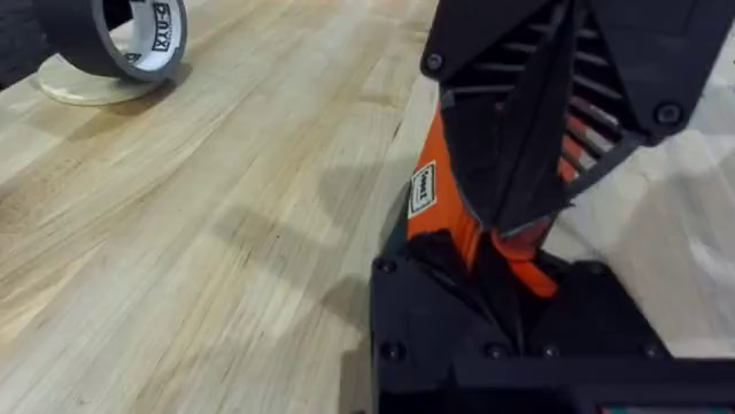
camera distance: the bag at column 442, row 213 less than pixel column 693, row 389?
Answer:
no
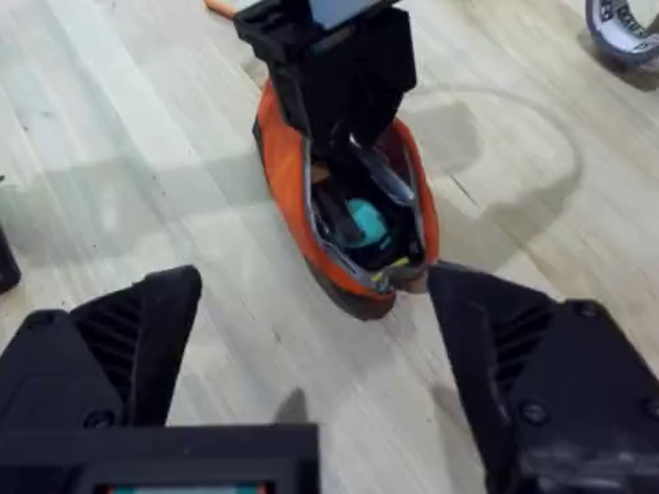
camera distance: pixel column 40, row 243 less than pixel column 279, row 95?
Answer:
no
